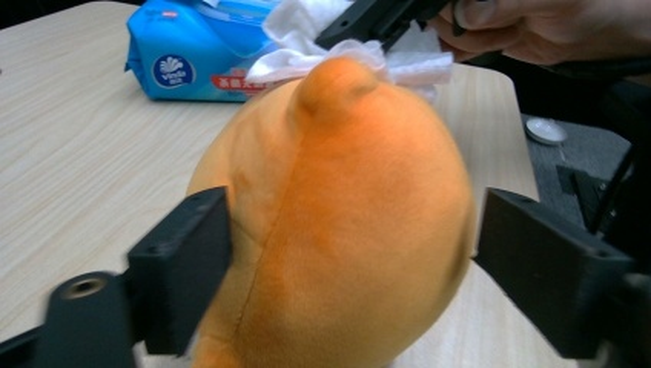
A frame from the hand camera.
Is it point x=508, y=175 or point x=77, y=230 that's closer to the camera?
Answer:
Point x=77, y=230.
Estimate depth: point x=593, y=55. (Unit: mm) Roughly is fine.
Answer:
~201 millimetres.
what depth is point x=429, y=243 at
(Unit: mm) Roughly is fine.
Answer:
~84 millimetres.
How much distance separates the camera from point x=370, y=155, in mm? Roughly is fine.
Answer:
~81 millimetres.
